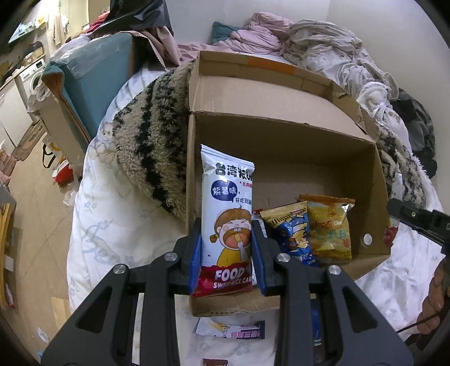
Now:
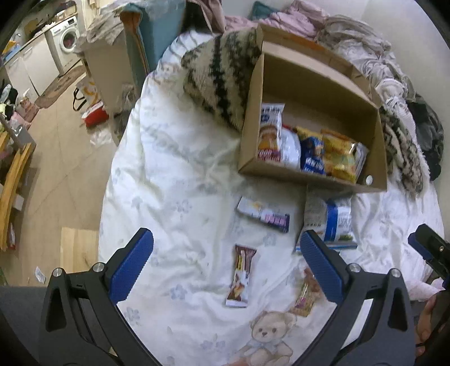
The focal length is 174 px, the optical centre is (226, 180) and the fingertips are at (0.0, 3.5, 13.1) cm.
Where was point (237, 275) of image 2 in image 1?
out of view
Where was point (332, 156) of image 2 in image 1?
[316, 233]
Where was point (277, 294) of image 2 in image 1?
out of view
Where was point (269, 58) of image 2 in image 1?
[206, 119]
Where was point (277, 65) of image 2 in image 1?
[221, 125]
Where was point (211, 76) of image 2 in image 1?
[138, 155]
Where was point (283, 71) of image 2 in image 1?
[234, 129]
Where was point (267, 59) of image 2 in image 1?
[202, 121]
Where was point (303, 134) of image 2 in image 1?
[273, 220]
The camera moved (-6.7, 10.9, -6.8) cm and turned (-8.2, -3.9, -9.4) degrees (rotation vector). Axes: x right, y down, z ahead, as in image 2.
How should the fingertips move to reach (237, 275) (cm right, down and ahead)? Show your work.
Same point in image 1: out of view, so can't triangulate
Estimated depth: about 20.5 cm
Right of the camera: about 1.5 cm
Down from the camera: about 12.6 cm
From the fingertips = (right, down, depth) - fingertips = (1.5, 12.6, 20.5) - (0.0, 3.5, 13.1) = (1.5, 9.1, 7.4) cm
Would closing now pinch that exact spot? no
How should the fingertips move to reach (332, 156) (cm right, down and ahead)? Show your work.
Same point in image 1: (316, 233)
Lens distortion: too large to triangulate
Estimated depth: about 28.6 cm
Right of the camera: about 20.3 cm
Down from the camera: about -4.5 cm
From the fingertips = (right, down, depth) - fingertips = (20.3, -4.5, 28.6) - (0.0, 3.5, 13.1) = (20.3, -8.0, 15.5) cm
Would closing now pinch that exact spot? no
